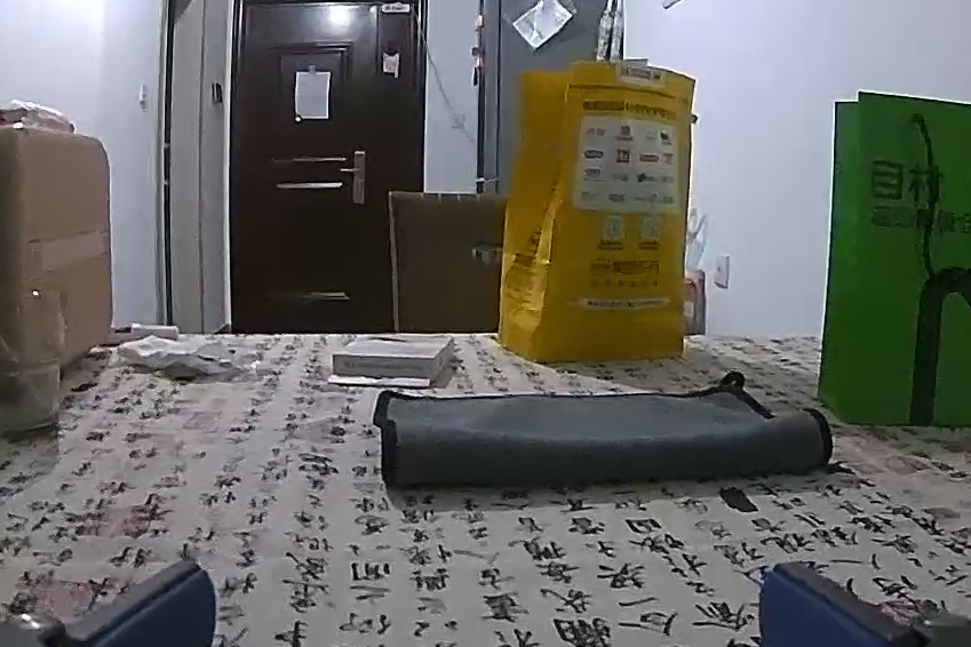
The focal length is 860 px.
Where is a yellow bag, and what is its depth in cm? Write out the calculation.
Pixel: (593, 262)
Edge pixels: (507, 208), (685, 216)
Span in pixels = √((685 − 507)² + (216 − 208)²) = 178 px
Actual span ≈ 19.2 cm
Distance from the camera = focal length × actual span ÷ span in pixels = 860 × 19.2 ÷ 178 = 92.8 cm
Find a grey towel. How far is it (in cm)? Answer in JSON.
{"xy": [434, 437], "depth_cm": 49.5}
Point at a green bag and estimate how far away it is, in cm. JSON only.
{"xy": [936, 184], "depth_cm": 61.2}
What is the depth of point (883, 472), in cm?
53.2
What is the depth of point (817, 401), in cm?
72.0
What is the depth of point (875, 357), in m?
0.644
